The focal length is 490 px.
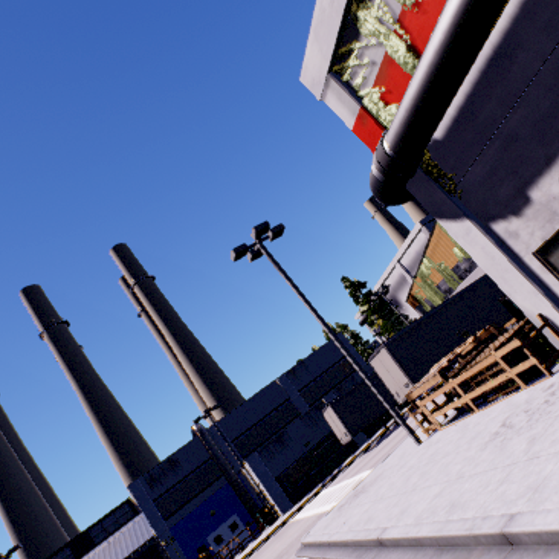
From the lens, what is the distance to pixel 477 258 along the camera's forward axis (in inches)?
489

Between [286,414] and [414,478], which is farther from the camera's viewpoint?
[286,414]

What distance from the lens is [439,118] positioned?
10.5 m

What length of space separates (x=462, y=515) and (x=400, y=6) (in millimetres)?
10536

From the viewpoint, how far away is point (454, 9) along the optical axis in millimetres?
8399

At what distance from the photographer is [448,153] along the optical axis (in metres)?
11.8

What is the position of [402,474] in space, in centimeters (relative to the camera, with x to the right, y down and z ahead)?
(380, 584, 1456)

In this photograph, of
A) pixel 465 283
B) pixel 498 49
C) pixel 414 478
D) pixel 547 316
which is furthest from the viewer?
pixel 465 283

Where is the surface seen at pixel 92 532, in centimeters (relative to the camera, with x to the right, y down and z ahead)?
(-1805, 2506, 5241)

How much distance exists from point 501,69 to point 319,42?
18.4 ft

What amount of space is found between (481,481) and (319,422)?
34339mm

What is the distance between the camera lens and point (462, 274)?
128 ft

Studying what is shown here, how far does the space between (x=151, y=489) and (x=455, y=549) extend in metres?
42.7

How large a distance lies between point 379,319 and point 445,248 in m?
13.0

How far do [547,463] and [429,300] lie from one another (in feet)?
127

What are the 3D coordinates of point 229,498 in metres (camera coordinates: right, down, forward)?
(-4.01, 19.54, 45.40)

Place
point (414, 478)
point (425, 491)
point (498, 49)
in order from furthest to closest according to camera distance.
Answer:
1. point (414, 478)
2. point (425, 491)
3. point (498, 49)

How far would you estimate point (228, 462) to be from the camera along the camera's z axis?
151 feet

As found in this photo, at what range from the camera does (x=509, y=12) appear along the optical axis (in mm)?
8786

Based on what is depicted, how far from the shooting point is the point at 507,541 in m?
5.82

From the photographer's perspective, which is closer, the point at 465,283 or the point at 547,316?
the point at 547,316

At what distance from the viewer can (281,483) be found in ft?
128
